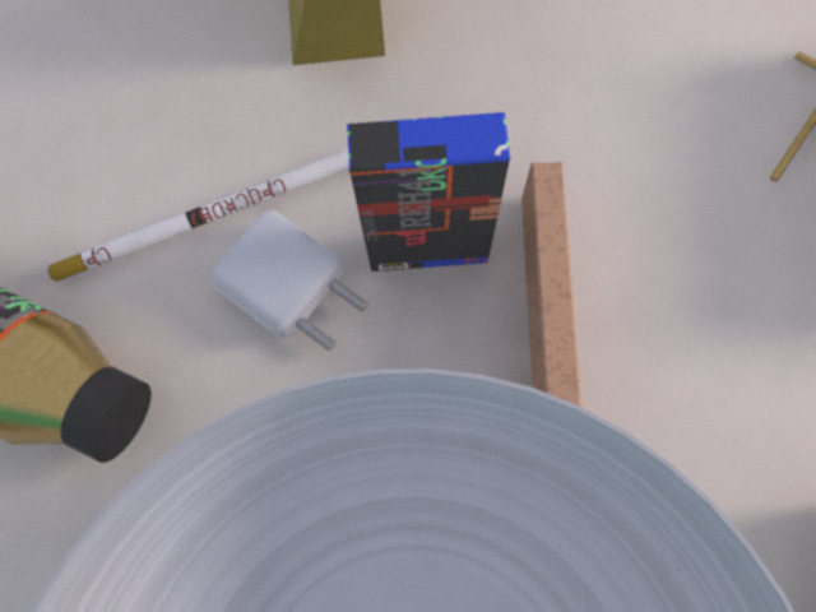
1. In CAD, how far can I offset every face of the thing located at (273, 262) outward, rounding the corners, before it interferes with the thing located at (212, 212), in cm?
1.0 cm.
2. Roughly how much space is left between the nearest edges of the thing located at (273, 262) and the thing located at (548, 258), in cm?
6.0 cm.
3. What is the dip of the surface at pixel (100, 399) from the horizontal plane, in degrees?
14°.
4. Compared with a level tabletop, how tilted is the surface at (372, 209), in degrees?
90°.
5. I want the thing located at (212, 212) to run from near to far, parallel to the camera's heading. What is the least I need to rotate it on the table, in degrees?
72°.
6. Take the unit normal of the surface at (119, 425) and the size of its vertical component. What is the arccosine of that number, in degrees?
90°.
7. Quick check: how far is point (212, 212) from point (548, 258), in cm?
13.2 cm.
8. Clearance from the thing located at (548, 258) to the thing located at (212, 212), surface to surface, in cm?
5.9 cm.
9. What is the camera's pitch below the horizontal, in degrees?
73°.
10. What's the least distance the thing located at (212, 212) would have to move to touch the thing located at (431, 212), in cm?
3.0 cm.
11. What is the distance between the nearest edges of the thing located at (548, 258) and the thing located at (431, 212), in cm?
1.4 cm.
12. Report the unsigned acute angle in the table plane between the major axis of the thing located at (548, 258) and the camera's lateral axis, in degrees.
90°.
